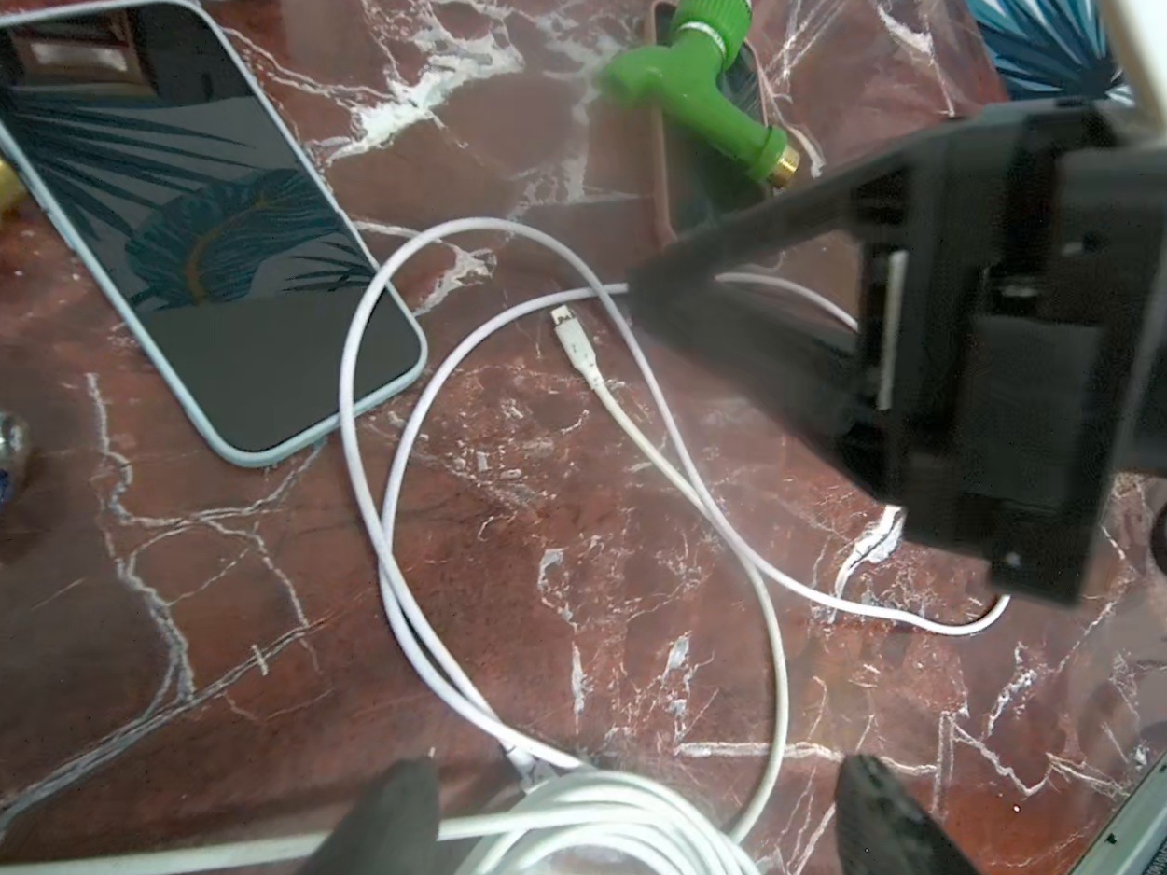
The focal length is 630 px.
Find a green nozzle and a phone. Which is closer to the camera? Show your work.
Green nozzle: pixel (667, 74), depth ≈ 30.8 cm
Phone: pixel (132, 120), depth ≈ 20.2 cm
Depths: 20.2 < 30.8
Closer to the camera: phone
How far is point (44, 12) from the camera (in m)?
0.196
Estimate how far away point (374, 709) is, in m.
0.196
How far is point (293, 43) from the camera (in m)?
0.247
